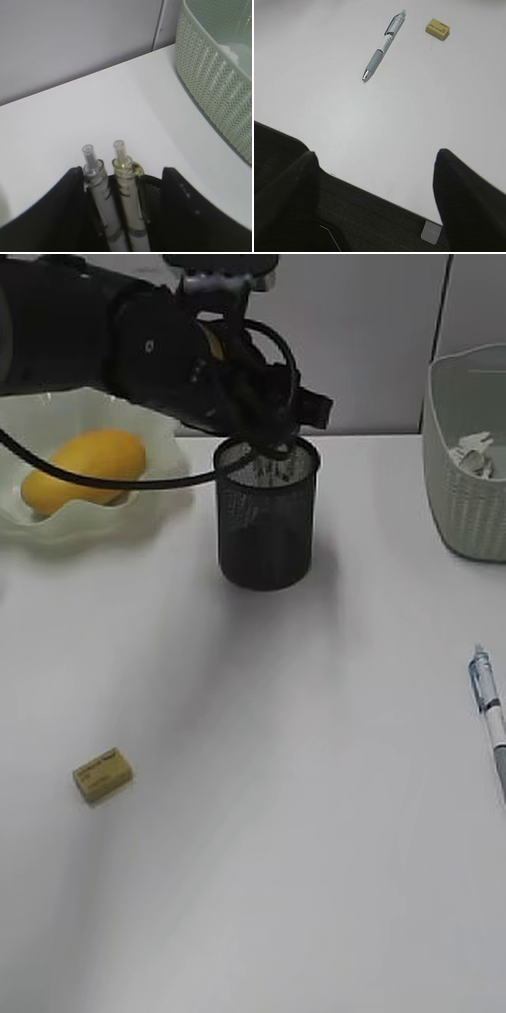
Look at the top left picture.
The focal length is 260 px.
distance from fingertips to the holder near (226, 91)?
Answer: 15.5 centimeters
